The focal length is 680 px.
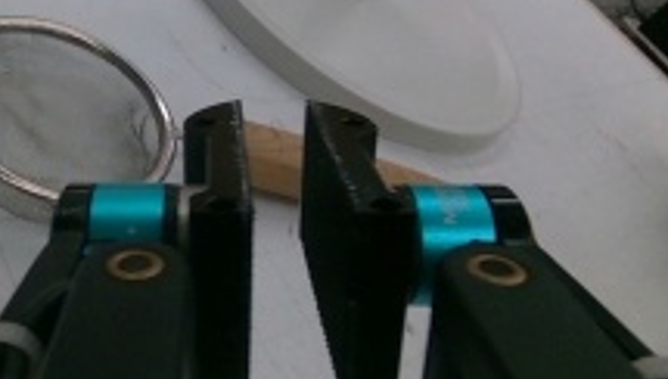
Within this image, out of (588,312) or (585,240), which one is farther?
(585,240)

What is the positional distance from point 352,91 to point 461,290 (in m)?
0.211

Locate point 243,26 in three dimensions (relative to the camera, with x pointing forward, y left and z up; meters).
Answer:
(0.270, 0.037, 0.067)

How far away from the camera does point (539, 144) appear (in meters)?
0.378

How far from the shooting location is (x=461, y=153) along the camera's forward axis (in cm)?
32.1

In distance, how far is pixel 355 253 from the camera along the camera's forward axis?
79 millimetres

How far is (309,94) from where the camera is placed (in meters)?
0.277

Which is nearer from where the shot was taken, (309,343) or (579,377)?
(579,377)

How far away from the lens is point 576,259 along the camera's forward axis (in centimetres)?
32.4

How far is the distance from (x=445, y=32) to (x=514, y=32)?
11.4 centimetres

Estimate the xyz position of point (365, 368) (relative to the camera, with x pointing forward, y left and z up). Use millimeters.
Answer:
(85, -3, -21)

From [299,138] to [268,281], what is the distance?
1.88 inches

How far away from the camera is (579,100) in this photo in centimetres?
45.2

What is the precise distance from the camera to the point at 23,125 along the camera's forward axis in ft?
0.597

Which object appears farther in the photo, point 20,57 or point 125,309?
point 20,57

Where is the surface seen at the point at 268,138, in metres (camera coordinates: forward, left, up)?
(0.214, 0.021, 0.016)

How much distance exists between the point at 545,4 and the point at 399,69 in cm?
28.4

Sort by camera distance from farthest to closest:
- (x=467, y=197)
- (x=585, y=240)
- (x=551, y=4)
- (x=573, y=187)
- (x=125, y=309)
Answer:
(x=551, y=4)
(x=573, y=187)
(x=585, y=240)
(x=467, y=197)
(x=125, y=309)

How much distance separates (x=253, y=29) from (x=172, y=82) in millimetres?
52

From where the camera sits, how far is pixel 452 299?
72 millimetres

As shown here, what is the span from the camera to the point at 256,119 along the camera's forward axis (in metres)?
0.248

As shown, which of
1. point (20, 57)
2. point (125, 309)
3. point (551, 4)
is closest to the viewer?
point (125, 309)

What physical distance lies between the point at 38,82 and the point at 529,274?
16.9 centimetres
